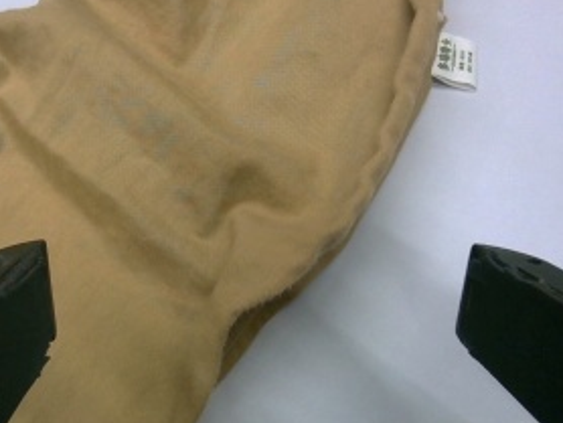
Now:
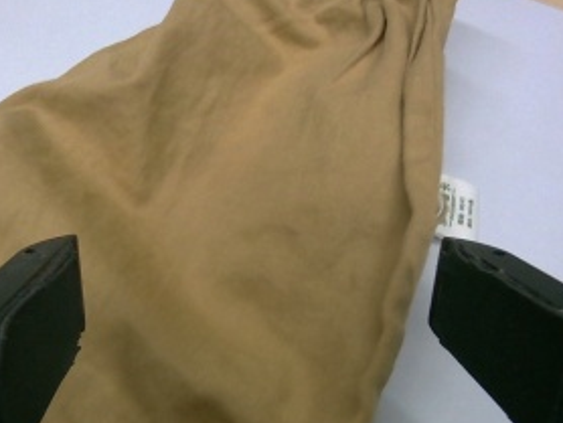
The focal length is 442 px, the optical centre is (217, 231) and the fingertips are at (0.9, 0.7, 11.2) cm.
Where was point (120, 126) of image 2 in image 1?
out of view
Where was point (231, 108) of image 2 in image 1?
out of view
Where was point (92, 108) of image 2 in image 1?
out of view
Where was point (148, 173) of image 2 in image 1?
[185, 37]
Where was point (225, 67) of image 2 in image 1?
out of view
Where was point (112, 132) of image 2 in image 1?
[152, 3]
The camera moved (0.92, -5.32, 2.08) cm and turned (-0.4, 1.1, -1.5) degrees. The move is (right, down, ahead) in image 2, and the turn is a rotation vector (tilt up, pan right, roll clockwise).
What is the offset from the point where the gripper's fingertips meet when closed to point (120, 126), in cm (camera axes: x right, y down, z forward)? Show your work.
In image 1: out of view, so can't triangulate
Depth ≈ 14.1 cm
Right of the camera = (x - centre x) × depth / focal length = (120 - 217) × 14.1 / 442 = -3.1 cm
Down from the camera = (y - centre y) × depth / focal length = (126 - 231) × 14.1 / 442 = -3.3 cm
From the fingertips = (right, down, depth) - fingertips = (-3.1, -3.3, 14.1) - (0.9, 0.7, 11.2) = (-4.0, -4.0, 2.9) cm
Between the fingers? no
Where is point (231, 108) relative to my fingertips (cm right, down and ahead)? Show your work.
In image 1: out of view, so can't triangulate
Depth ≈ 16.1 cm
Right of the camera = (x - centre x) × depth / focal length = (231 - 217) × 16.1 / 442 = 0.5 cm
Down from the camera = (y - centre y) × depth / focal length = (108 - 231) × 16.1 / 442 = -4.5 cm
From the fingertips = (right, down, depth) - fingertips = (0.5, -4.5, 16.1) - (0.9, 0.7, 11.2) = (-0.4, -5.2, 4.9) cm
Between the fingers? no
